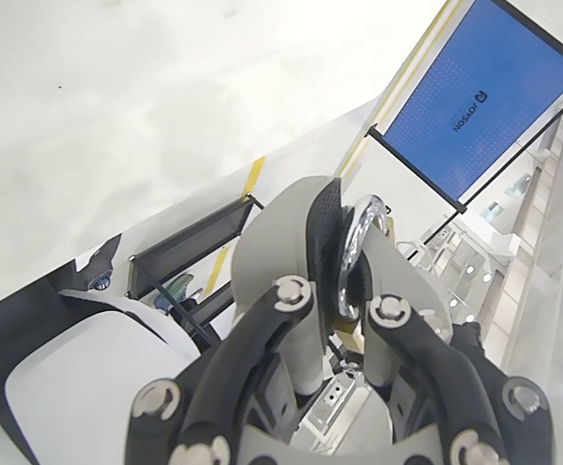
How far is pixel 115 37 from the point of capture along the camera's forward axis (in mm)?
172

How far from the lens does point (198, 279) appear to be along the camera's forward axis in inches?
114.44

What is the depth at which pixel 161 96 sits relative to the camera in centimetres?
22.5

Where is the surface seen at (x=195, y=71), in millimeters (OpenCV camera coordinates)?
(-51, -95, 228)

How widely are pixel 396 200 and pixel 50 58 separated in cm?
369.2

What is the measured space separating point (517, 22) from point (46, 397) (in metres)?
3.04

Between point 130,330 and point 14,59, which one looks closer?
point 14,59

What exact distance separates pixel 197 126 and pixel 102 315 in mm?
336

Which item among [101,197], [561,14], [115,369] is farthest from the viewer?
[561,14]

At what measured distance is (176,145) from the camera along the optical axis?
0.28 metres

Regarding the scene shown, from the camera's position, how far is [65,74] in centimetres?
17.1

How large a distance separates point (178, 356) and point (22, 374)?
161mm

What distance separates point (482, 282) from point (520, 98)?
615.1cm

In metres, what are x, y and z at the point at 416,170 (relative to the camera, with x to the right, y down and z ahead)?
(1.239, -0.576, 3.309)

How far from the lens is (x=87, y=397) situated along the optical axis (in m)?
0.45

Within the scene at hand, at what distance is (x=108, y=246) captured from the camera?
101.9cm

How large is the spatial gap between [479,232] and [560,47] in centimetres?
616.1

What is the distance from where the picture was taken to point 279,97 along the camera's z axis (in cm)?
33.5

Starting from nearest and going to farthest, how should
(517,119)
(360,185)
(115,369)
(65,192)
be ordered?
(65,192)
(115,369)
(517,119)
(360,185)

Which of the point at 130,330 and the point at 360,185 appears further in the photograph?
the point at 360,185

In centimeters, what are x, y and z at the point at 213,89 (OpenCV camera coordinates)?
(-4.5, -9.5, 25.5)

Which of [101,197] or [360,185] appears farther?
[360,185]

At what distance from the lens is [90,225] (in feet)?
0.93
